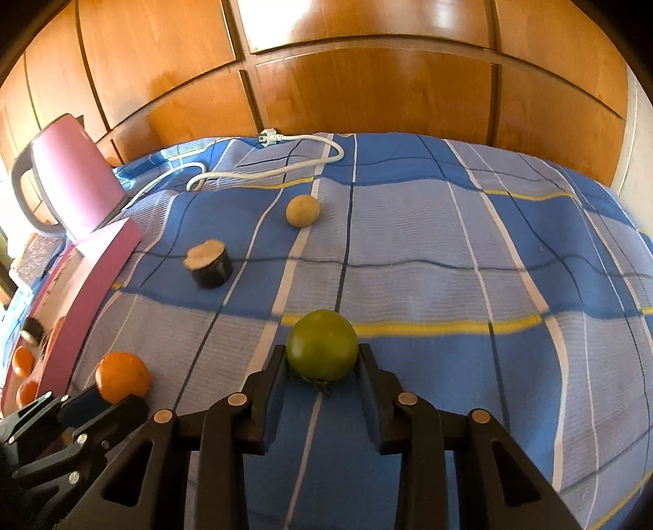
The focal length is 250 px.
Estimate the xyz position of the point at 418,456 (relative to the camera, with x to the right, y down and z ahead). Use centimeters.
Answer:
(2.6, 4.6, 5.2)

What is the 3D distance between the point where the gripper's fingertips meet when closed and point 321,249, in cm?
8.0

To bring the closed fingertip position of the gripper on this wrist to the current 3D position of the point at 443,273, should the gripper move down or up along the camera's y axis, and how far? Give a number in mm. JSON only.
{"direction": "up", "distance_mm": 43}

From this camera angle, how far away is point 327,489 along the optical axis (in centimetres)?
8.1

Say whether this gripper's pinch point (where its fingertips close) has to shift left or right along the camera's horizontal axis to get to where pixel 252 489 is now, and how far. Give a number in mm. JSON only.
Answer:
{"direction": "left", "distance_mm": 33}

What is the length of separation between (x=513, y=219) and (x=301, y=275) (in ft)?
0.63

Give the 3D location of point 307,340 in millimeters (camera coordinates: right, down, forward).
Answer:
(-6, 24, 103)

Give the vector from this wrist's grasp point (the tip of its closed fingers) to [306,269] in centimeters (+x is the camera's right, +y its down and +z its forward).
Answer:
(-1.1, -4.6, 4.1)

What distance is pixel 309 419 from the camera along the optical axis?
105mm

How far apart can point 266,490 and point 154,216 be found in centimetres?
30.2

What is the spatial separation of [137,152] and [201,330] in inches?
20.66

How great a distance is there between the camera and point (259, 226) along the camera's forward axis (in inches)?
8.19

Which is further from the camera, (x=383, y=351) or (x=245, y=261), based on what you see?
(x=245, y=261)

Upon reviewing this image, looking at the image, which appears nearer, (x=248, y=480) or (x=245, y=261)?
(x=248, y=480)

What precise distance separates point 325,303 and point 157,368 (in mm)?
118

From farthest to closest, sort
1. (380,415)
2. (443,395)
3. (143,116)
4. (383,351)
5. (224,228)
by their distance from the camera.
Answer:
(143,116), (224,228), (383,351), (443,395), (380,415)

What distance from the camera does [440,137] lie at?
0.32 metres

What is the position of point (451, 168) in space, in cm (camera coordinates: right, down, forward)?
(14.3, -12.7, 22.7)

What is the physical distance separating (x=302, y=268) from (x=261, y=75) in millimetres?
342

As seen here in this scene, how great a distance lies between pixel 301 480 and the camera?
85 millimetres

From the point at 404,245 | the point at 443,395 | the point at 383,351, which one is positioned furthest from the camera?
the point at 404,245

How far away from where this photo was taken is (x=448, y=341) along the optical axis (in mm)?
119

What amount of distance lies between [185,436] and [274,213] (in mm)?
192

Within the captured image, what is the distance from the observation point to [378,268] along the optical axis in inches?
6.27

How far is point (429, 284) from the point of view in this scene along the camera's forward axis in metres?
0.14

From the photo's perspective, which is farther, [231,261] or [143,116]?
[143,116]

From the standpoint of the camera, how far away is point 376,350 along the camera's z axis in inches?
4.87
